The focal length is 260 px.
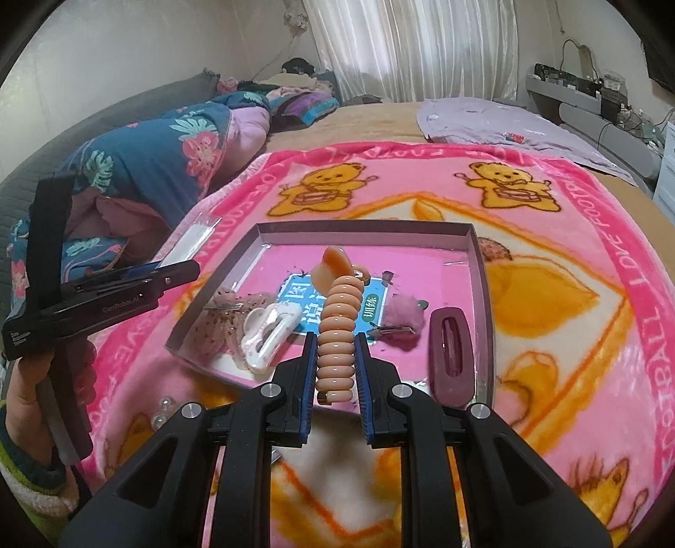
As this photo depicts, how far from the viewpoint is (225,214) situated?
515mm

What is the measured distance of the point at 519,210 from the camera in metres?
0.328

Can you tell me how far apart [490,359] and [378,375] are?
0.421ft

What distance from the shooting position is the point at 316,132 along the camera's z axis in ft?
3.132

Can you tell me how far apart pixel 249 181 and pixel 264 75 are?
88.93 inches

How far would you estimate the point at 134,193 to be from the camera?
39.3 centimetres

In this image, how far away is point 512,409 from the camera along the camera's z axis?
0.153 metres

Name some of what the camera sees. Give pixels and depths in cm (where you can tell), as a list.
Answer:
- maroon rectangular clip (450, 356): 18.1 cm
- peach spiral hair tie (340, 329)
- blue printed card (310, 297)
- pink bear-print blanket (591, 337)
- speckled pink clip (224, 321): 24.9 cm
- fuzzy pink clip (403, 323): 20.6 cm

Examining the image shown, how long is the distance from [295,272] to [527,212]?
1.220 ft

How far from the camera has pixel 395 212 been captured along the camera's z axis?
38.1 centimetres

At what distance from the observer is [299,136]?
0.962 metres

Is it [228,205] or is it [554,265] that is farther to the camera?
[228,205]

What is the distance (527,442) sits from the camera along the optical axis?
0.414ft

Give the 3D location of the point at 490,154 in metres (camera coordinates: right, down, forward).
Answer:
(0.370, -0.292, 0.484)

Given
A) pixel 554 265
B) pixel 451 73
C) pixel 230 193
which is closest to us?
pixel 554 265

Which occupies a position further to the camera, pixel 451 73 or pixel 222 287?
pixel 451 73

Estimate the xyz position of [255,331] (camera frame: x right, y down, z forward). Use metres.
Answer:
(-0.073, 0.051, 0.229)

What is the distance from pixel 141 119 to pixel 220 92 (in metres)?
0.737
